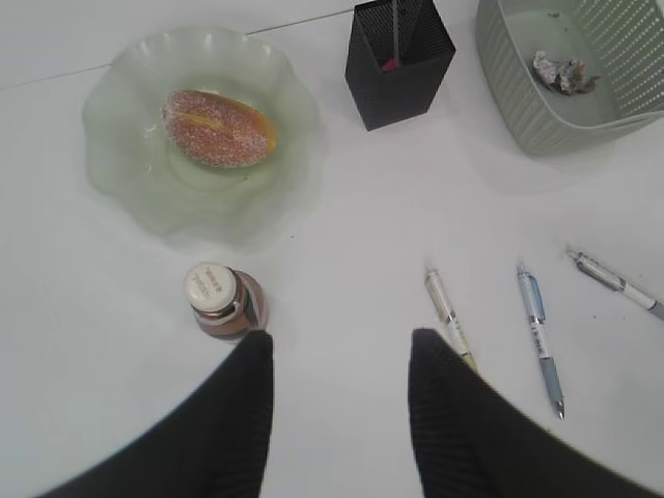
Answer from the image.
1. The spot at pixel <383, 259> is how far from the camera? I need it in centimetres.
50.8
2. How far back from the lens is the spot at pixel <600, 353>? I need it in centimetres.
49.3
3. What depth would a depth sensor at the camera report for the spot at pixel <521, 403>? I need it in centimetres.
47.6
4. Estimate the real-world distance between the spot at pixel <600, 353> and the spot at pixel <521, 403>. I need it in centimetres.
9.3
